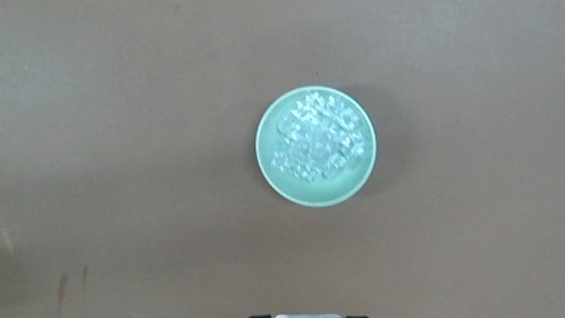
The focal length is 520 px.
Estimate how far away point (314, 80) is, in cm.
62.0
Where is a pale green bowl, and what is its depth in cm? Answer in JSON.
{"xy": [326, 192], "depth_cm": 60.4}
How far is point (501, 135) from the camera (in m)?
0.619
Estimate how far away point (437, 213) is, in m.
0.637
